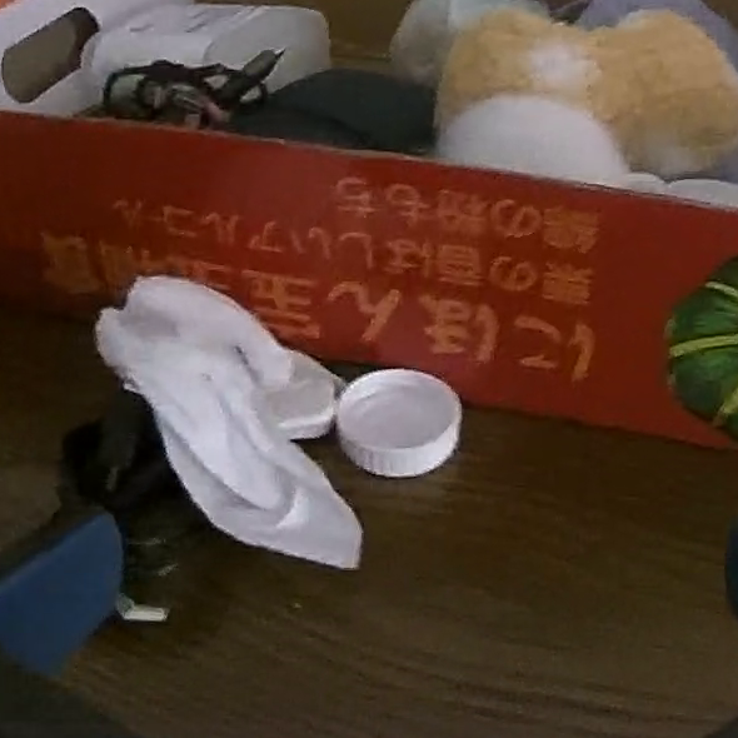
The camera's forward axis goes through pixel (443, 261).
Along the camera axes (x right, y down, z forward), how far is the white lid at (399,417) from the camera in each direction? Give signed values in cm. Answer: (-0.7, 3.0, 22.7)
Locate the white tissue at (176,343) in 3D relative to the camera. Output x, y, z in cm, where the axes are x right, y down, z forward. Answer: (-5.4, 1.1, 19.6)
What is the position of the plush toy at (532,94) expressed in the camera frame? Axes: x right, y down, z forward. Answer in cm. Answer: (3.1, -5.9, 26.9)
